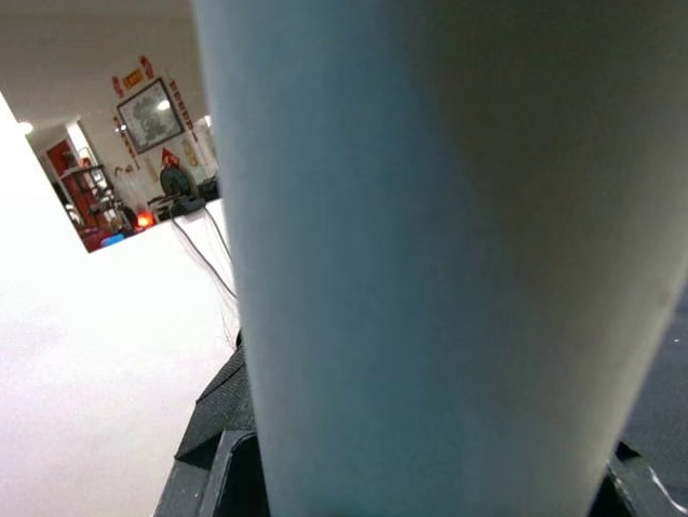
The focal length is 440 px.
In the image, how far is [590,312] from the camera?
4.8cm

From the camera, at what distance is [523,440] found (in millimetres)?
55

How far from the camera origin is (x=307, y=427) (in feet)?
0.188

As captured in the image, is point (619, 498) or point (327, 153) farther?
point (619, 498)

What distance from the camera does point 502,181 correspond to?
4.1cm

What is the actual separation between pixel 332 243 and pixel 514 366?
0.025 meters

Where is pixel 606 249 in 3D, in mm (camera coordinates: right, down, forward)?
(27, -1, 45)

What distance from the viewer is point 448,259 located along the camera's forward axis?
1.71 inches

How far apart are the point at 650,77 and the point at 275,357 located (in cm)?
5.0

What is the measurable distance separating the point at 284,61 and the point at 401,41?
0.011 m

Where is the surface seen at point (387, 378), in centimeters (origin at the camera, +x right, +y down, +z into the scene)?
(0.5, 1.3, 4.9)

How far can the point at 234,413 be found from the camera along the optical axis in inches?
2.77

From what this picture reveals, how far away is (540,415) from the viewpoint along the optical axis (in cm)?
5.3

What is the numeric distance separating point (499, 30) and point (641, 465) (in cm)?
6.5

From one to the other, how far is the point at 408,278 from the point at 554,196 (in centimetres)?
1.6

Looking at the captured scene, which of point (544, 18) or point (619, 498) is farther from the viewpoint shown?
point (619, 498)

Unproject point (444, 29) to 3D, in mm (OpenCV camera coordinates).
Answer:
(9, -20, 38)

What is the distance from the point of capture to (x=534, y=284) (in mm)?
45

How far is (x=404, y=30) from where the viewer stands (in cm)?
3.8

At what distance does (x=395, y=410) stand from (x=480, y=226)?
2.3cm

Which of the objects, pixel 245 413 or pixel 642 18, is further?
pixel 245 413
